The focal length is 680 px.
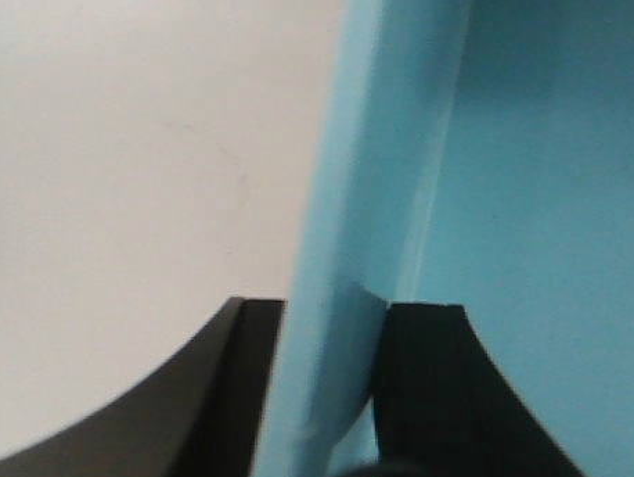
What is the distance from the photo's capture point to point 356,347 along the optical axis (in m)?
0.094

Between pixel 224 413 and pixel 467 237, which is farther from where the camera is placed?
pixel 467 237

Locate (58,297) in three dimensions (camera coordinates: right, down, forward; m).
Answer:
(-0.090, 0.020, 0.243)

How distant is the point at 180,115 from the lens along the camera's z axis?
0.233 meters

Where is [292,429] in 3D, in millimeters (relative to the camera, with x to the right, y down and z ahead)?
(-3, 21, 79)

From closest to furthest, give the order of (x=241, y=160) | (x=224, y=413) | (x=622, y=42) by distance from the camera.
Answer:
1. (x=224, y=413)
2. (x=622, y=42)
3. (x=241, y=160)

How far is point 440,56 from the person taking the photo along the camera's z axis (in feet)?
0.520

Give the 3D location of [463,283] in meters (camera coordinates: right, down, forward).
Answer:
(0.041, 0.013, 0.194)

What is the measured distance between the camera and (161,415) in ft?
0.261

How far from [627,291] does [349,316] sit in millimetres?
118

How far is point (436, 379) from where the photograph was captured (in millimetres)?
91

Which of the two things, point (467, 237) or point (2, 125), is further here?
point (2, 125)

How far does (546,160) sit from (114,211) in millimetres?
144

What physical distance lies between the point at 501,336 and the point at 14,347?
0.544ft

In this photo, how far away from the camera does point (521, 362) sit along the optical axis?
19.2cm

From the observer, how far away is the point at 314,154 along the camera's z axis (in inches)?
8.80

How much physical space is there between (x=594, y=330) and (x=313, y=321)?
0.422 feet

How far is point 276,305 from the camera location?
0.110 meters

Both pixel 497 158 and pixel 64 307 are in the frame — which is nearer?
pixel 497 158

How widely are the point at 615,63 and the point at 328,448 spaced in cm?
13.4

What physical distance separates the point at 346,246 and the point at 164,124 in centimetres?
15.5

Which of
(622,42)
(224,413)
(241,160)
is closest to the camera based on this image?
(224,413)

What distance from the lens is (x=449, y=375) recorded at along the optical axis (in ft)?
0.302
